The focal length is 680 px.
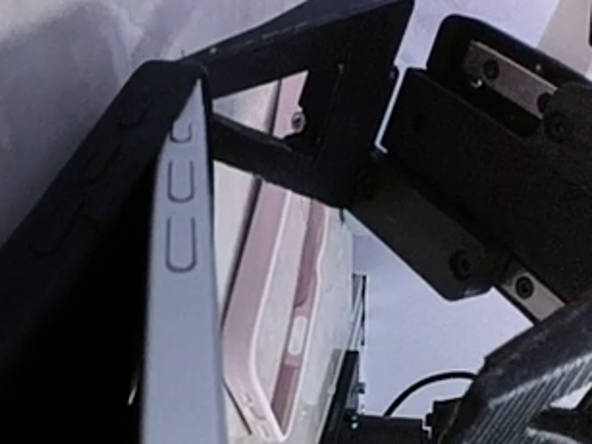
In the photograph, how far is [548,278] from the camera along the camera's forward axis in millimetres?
156

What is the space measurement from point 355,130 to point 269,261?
72 mm

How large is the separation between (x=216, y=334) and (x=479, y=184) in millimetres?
123

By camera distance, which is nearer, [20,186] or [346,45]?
[20,186]

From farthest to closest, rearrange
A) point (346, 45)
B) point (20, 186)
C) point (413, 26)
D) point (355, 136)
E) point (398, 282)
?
point (398, 282) > point (413, 26) > point (355, 136) > point (346, 45) > point (20, 186)

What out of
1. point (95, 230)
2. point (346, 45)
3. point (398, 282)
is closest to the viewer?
point (95, 230)

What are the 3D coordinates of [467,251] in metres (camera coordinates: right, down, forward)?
(0.044, 0.007, 0.170)

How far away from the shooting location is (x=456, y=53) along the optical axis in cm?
18.5

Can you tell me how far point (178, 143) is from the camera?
97 mm

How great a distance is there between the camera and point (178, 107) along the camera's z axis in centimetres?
10.7

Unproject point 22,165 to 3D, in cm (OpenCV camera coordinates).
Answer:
(-4.4, -1.0, 10.4)

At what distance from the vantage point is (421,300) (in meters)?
0.677

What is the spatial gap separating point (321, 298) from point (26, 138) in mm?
321

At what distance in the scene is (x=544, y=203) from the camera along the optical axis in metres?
0.158

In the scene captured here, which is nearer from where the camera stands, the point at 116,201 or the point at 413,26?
the point at 116,201

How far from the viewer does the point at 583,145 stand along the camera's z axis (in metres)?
0.150

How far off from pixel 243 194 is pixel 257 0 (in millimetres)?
77

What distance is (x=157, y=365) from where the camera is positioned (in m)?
0.060

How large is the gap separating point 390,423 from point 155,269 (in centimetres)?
43.2

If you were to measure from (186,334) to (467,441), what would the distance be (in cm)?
4.8

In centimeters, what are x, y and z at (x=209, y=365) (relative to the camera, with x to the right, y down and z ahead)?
(-0.8, 1.3, 6.2)

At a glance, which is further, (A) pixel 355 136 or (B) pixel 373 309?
(B) pixel 373 309

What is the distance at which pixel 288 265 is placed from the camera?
0.291 meters
